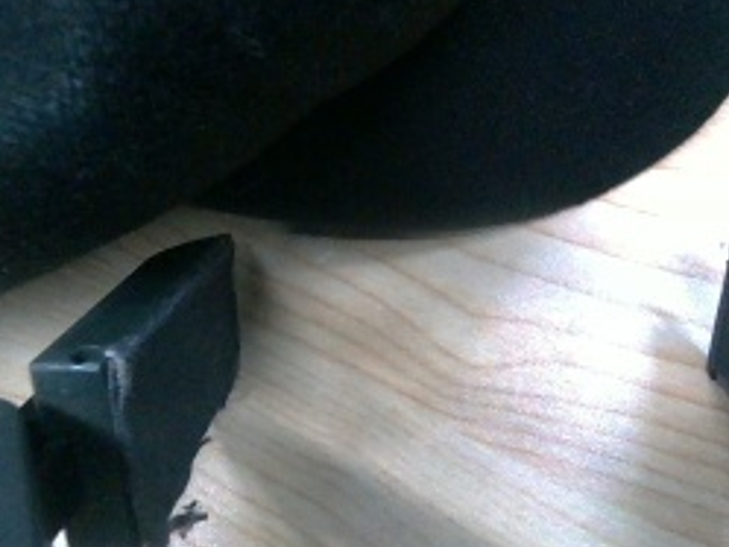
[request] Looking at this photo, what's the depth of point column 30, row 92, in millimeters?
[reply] 76 mm
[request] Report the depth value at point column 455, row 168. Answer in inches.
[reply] 4.7 in
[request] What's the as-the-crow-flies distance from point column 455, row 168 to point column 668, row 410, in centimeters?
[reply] 5.6 cm
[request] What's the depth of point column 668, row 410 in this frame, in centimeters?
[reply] 10.2 cm
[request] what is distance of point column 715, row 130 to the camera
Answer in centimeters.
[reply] 12.3 cm
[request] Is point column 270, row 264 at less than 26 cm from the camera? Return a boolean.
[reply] true
